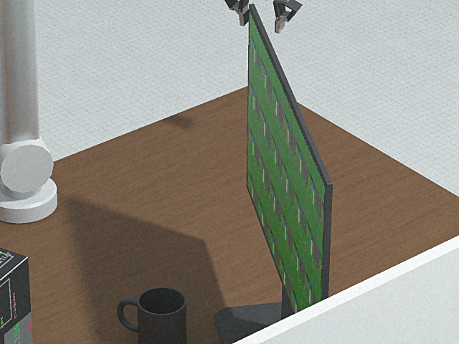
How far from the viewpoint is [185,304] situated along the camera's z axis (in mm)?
2935

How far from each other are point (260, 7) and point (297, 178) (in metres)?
3.168

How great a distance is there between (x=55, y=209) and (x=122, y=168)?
168mm

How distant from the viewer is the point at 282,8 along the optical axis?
327.2 centimetres

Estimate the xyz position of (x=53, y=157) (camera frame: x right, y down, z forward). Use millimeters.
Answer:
(-449, -38, 5107)

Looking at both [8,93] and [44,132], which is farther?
[44,132]

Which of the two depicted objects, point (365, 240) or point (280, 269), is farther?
point (365, 240)

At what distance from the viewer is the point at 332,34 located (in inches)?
224.31

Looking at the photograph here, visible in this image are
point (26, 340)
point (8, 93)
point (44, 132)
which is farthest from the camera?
point (44, 132)

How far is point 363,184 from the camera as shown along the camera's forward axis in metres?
3.379

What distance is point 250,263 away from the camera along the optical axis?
3174 millimetres

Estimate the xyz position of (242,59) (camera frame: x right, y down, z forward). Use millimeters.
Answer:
(37, -314, 5568)

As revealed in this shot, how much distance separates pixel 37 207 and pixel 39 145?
109 mm

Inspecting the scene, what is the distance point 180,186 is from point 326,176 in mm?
852

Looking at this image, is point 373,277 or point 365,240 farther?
point 365,240

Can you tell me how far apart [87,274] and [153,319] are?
258 millimetres

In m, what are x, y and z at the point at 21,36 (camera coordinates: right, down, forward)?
(-0.323, -0.212, 3.116)

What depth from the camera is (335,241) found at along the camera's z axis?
127.17 inches

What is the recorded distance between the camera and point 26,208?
3.249 m

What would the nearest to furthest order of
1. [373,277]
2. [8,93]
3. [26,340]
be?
[373,277], [26,340], [8,93]

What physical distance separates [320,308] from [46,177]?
84.8 cm

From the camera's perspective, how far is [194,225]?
10.719ft

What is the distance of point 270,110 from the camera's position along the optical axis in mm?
2860
